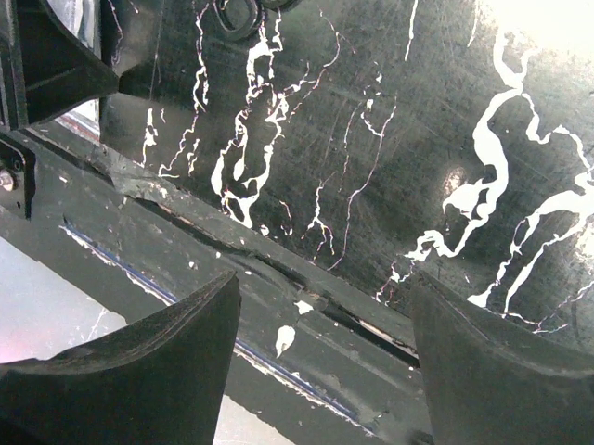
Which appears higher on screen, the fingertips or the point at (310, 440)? The fingertips.
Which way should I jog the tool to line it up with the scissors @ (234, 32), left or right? Left.
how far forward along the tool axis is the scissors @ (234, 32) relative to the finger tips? 153 mm.
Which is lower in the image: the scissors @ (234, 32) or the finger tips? The finger tips.
